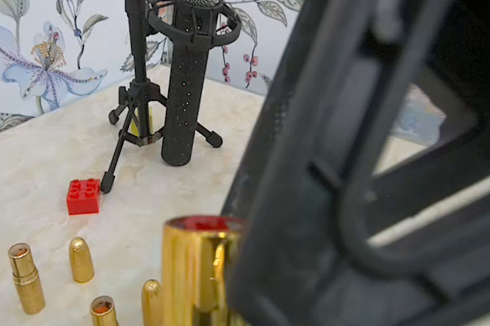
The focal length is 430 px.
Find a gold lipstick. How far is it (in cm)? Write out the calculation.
Pixel: (26, 274)
Edge pixels: (15, 243), (37, 312)
Apparent size = sqrt((37 - 15)^2 + (312 - 243)^2) = 72 px
True size ≈ 6.0 cm
Depth = focal length * true size / apparent size = 430 * 6.0 / 72 = 35.8 cm
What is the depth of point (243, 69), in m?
0.821
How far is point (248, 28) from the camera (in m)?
0.780
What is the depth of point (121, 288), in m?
0.387
